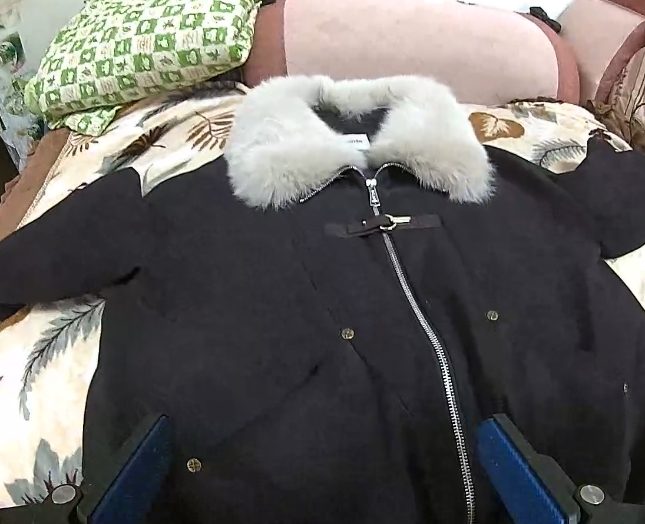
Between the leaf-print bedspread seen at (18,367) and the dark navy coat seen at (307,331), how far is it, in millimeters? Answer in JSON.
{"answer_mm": 323}
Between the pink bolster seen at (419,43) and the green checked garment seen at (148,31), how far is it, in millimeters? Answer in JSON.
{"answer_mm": 532}
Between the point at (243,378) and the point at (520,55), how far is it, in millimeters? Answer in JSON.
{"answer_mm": 857}
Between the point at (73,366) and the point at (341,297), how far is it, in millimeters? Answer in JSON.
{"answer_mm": 264}
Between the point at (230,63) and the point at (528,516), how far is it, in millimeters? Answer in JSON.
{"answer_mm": 717}
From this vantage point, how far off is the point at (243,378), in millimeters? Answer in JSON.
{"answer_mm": 241}
